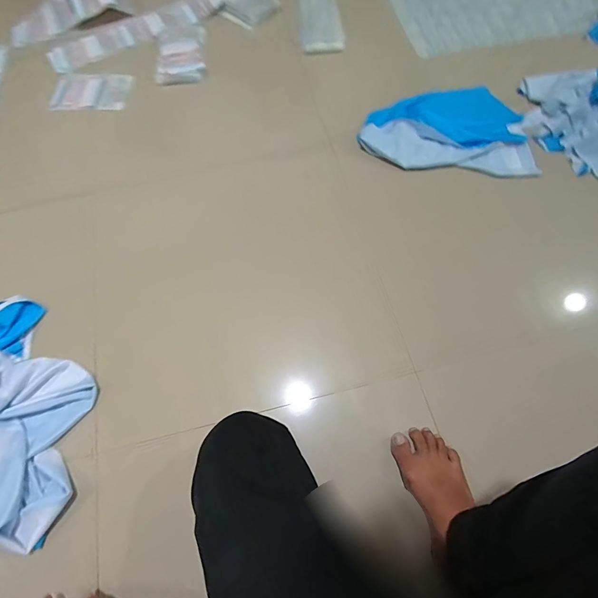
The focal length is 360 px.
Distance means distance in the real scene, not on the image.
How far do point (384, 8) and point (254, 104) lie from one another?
1.740ft

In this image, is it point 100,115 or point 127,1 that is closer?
point 100,115

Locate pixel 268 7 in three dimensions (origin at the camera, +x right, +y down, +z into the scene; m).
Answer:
(-0.092, -0.878, 1.073)

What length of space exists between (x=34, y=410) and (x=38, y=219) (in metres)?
0.45

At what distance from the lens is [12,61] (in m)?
1.03

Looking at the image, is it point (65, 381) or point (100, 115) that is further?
point (100, 115)

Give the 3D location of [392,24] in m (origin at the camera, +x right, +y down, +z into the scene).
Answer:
(0.280, -0.818, 1.061)

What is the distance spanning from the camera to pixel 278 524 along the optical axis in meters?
0.45

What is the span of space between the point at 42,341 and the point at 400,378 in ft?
2.37

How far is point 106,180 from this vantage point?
0.88m

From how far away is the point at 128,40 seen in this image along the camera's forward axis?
41.95 inches

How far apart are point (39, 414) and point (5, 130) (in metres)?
0.76

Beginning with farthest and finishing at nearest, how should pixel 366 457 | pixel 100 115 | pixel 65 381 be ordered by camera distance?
pixel 100 115 > pixel 65 381 > pixel 366 457

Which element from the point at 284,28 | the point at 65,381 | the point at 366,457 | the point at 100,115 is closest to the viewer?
the point at 366,457

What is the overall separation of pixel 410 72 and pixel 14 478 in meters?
1.36

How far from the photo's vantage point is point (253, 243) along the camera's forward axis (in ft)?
2.77

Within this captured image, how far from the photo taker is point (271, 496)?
0.46 meters

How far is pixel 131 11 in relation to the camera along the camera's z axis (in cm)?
113.6

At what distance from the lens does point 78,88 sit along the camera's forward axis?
3.213ft

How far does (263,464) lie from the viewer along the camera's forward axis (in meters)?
0.48

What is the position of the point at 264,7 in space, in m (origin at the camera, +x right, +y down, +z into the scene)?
(-0.103, -0.870, 1.061)

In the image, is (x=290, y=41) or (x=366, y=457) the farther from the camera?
(x=290, y=41)

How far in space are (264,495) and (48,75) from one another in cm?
123.3
